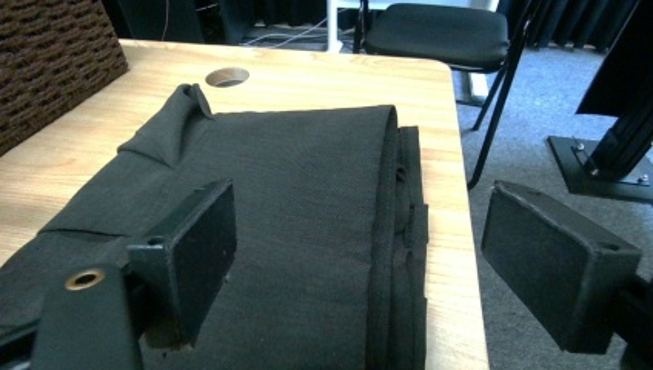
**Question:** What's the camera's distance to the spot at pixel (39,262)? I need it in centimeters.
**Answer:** Close to 16.4cm.

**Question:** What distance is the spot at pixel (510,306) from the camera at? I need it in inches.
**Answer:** I'd estimate 31.5in.

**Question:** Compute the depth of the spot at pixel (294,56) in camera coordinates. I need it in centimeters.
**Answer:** The depth is 41.9cm.

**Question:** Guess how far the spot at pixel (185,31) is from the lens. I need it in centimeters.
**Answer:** That's 150.7cm.

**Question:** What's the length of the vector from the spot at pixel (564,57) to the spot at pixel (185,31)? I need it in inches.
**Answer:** Looks like 75.7in.

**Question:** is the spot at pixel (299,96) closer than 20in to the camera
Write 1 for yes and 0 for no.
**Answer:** 1

